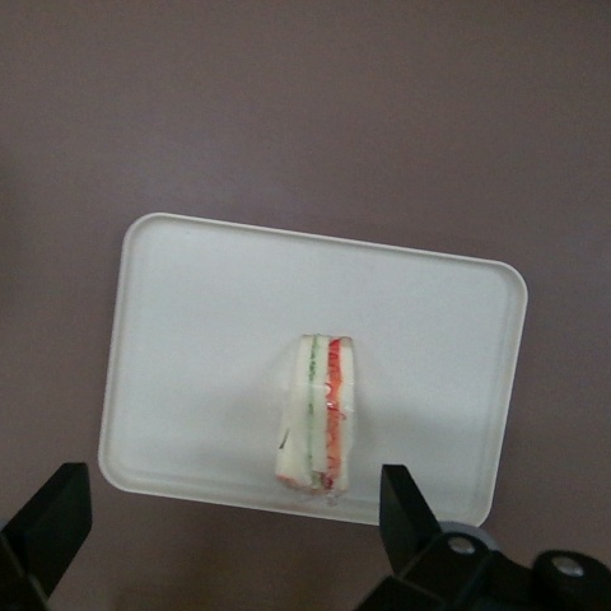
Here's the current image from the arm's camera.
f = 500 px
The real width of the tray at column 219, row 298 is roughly 27 centimetres.
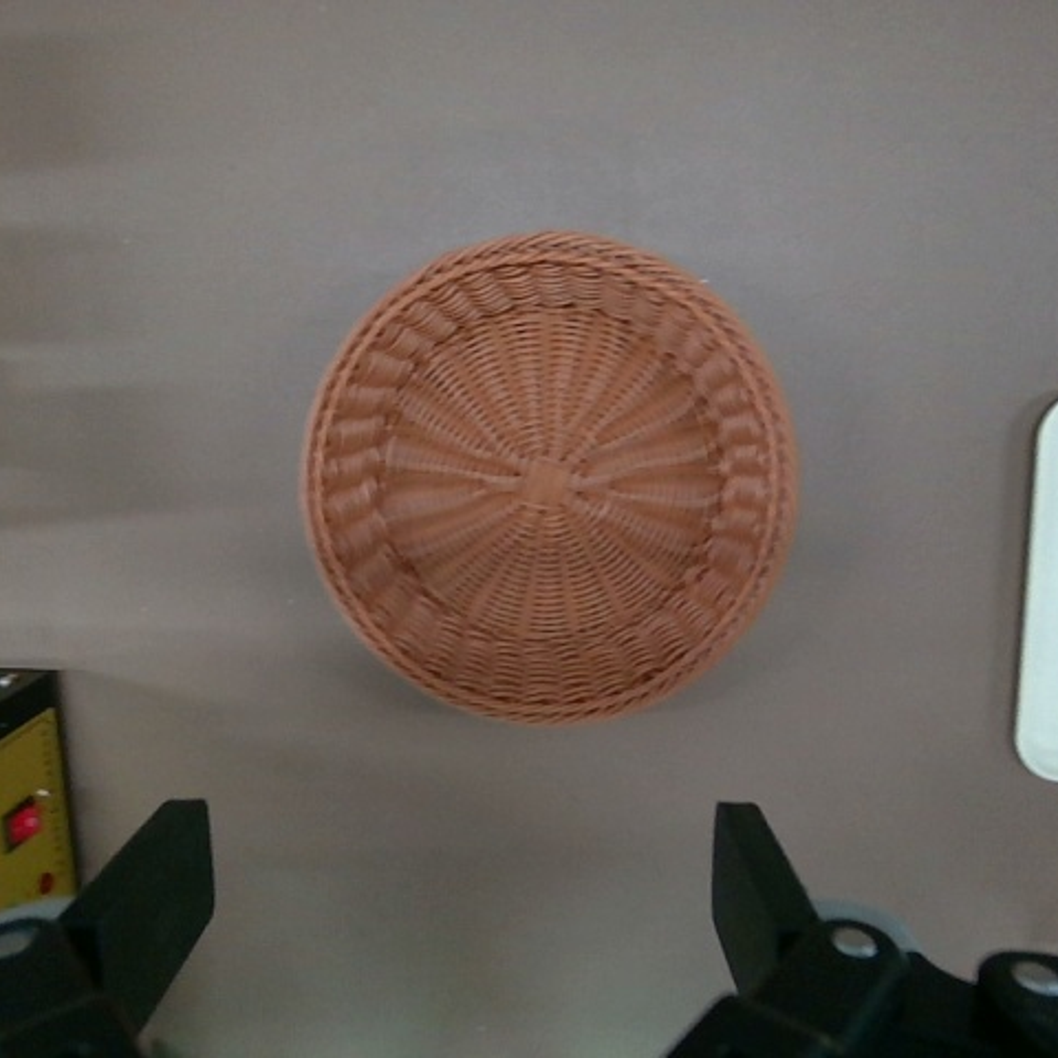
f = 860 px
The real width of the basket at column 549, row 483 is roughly 29 centimetres.
